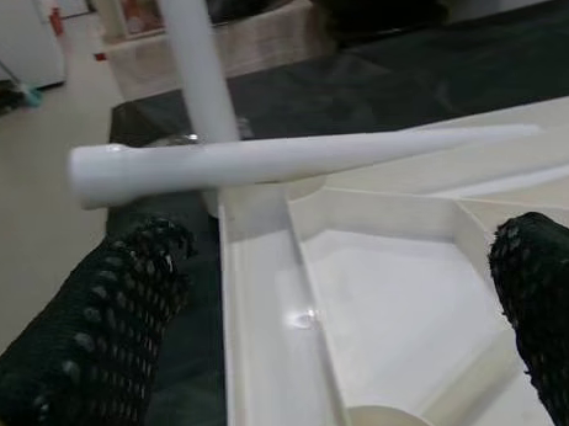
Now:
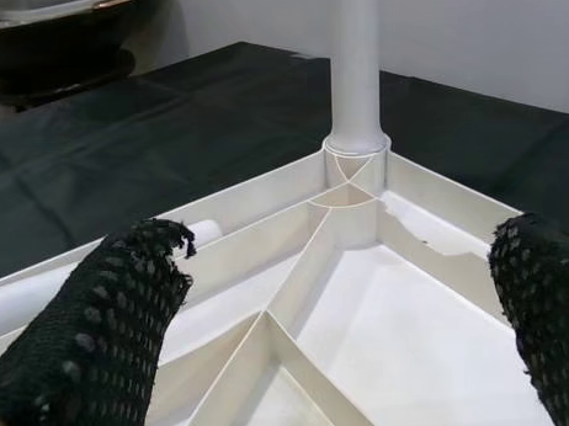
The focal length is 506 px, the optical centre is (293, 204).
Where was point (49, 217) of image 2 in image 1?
[445, 101]
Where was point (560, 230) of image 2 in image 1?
on the gripper
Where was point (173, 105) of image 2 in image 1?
[515, 40]
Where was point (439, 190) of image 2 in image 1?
out of view
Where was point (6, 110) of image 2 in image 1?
[323, 50]
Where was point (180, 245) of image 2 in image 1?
on the gripper
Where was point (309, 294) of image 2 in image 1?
out of view
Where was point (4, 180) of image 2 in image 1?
[394, 78]
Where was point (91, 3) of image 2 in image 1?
out of view
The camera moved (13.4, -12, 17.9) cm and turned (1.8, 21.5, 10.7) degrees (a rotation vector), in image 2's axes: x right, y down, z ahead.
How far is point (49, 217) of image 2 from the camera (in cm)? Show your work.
Match in image 1: (445, 101)
Lens distortion: small
Corrected for the turn = (445, 101) rotated by (-1.8, -21.5, -10.7) degrees = (232, 113)
Disparity in x = 232 - 49 = 183 px
Pixels from centre = 232 - 293 = -61 px
Depth = (focal length * move right - pixels from centre * move ahead) / disparity = (506 * 13.4 - (-61) * 17.9) / 183 = (6780.4 - (-1091.9)) / 183 = 7872.3 / 183 = 43.0 cm
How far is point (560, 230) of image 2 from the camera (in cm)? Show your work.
Match in image 1: it moves with the camera, so can't triangulate
Estimated depth ≈ 8.5 cm
